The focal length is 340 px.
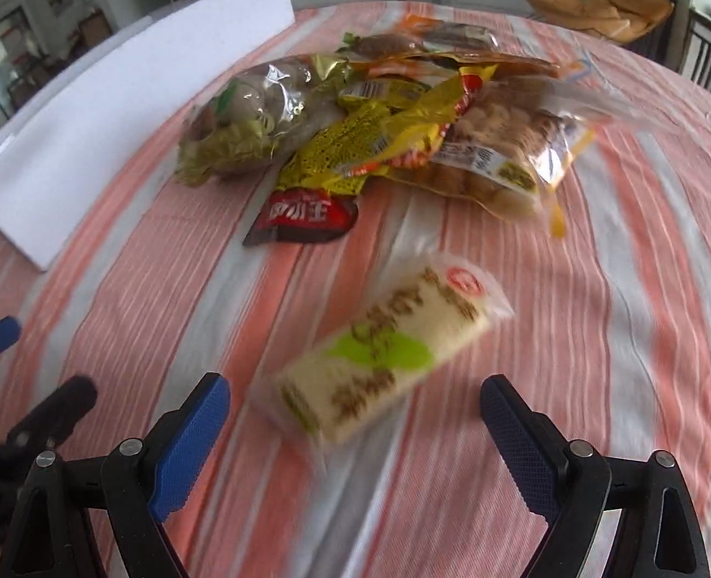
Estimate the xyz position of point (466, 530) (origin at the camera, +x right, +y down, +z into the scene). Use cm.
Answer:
(3.6, 7.8, 8.4)

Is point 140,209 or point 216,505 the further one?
point 140,209

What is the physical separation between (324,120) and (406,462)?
0.564 feet

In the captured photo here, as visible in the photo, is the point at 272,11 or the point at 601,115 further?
the point at 272,11

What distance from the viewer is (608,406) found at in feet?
0.31

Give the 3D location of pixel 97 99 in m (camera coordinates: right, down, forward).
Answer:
(-0.207, -0.153, 0.178)

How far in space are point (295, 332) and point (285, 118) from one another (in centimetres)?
10.5

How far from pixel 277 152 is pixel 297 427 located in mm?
123

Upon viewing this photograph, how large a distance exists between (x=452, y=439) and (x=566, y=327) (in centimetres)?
6.4

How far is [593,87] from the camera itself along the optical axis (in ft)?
0.70

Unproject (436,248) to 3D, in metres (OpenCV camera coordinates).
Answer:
(0.035, -0.017, 0.141)

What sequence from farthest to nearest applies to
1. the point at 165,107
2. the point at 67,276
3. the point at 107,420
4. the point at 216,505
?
the point at 165,107, the point at 67,276, the point at 107,420, the point at 216,505

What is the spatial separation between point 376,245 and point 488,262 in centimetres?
4.9

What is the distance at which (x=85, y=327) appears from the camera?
14.5cm

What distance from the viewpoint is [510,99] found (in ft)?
0.51

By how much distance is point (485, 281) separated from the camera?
0.412ft

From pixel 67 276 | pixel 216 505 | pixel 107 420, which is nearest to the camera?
pixel 216 505

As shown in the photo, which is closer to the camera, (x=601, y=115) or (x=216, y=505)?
(x=216, y=505)

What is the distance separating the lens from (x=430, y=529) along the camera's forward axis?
0.09m

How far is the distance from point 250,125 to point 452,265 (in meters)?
0.11

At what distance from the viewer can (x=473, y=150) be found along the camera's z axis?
0.449 feet

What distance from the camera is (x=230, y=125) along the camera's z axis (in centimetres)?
13.6

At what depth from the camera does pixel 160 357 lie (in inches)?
5.14
